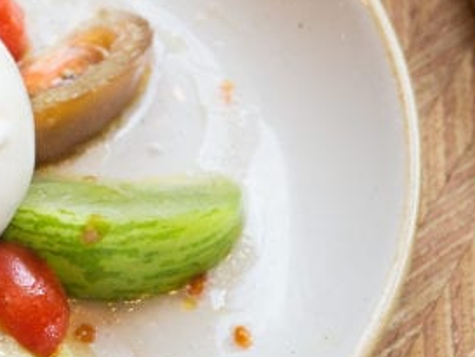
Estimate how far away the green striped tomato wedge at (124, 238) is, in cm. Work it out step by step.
Edges: (4, 235), (240, 238)
Real span ~ 5.0 cm
Span in the image = sqrt((240 - 4)**2 + (238 - 235)**2) = 236 px
Focal length ~ 4100 px
Depth = focal length * real span / span in the image = 4100 * 5.0 / 236 = 86.9 cm
